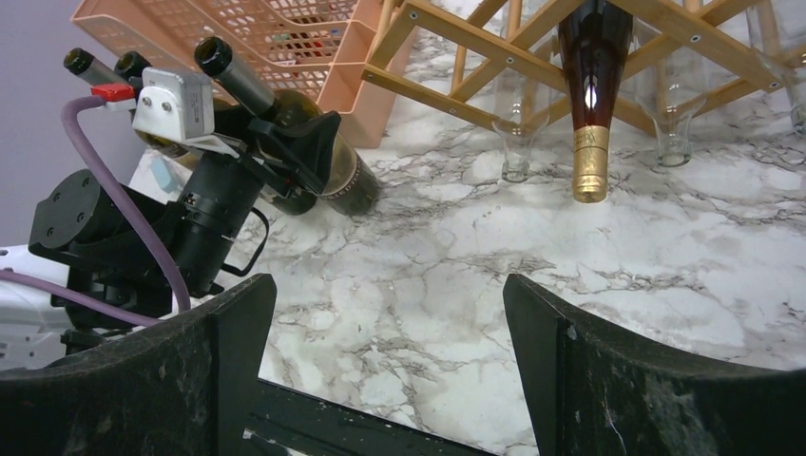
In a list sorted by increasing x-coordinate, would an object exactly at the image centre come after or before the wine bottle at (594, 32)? Before.
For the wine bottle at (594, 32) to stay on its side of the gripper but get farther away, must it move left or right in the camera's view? Right.
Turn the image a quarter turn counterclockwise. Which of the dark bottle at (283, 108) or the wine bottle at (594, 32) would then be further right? The dark bottle.
